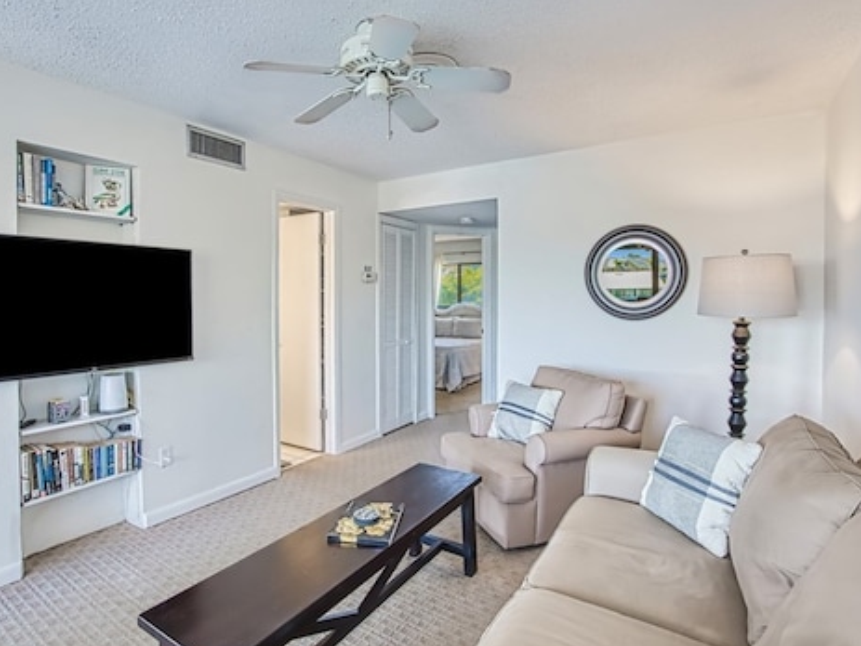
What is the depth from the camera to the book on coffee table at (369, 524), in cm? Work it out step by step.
Opposite edges: (327, 533), (396, 533)
Actual size across the view ≈ 24.9 cm
Size in pixels = 396 − 327 = 69 px
Focal length ≈ 530 px
Depth = focal length × actual size ÷ size in pixels = 530 × 24.9 ÷ 69 = 191.3 cm
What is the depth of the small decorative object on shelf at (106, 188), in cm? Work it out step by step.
Opposite edges: (109, 165), (109, 216)
Actual size across the view ≈ 28.3 cm
Size in pixels = 216 − 165 = 51 px
Depth = focal length × actual size ÷ size in pixels = 530 × 28.3 ÷ 51 = 294.1 cm
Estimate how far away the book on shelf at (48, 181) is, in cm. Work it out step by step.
Opposite edges: (47, 157), (47, 205)
Actual size across the view ≈ 24.5 cm
Size in pixels = 205 − 157 = 48 px
Depth = focal length × actual size ÷ size in pixels = 530 × 24.5 ÷ 48 = 270.5 cm
